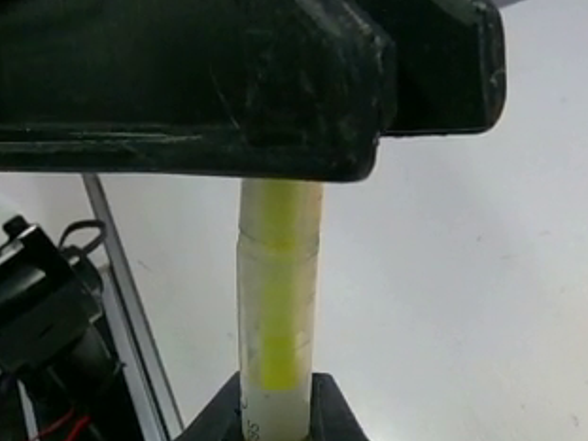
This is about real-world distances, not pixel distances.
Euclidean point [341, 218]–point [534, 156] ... 0.175 m.
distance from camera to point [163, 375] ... 0.542 m.
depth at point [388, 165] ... 0.655 m.
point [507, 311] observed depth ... 0.535 m.
